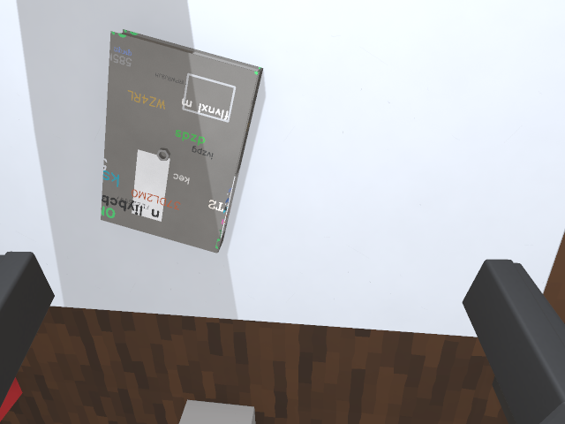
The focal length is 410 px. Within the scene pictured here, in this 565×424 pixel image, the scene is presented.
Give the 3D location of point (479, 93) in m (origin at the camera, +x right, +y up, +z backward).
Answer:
(0.151, 0.091, -0.323)

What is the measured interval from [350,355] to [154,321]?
2.784 ft

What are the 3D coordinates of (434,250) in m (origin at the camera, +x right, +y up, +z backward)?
(0.141, -0.036, -0.390)

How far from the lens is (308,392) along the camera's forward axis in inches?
72.80

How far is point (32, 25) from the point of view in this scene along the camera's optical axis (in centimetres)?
32.9

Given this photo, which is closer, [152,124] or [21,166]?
[152,124]

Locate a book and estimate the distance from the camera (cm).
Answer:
(180,122), 33.3 cm

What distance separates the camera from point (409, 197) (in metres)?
0.368

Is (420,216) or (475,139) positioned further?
(420,216)

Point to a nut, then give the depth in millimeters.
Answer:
[162,157], 346 millimeters

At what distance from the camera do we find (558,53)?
1.004 feet

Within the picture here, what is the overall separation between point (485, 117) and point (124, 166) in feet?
0.994

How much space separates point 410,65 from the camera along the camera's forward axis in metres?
0.318

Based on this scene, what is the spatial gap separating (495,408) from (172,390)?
143.6cm

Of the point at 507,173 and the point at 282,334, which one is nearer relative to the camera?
the point at 507,173

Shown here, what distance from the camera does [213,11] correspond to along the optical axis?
312mm

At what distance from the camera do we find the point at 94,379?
6.470ft

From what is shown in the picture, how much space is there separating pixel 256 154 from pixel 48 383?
2.245 m

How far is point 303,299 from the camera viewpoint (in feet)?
1.417
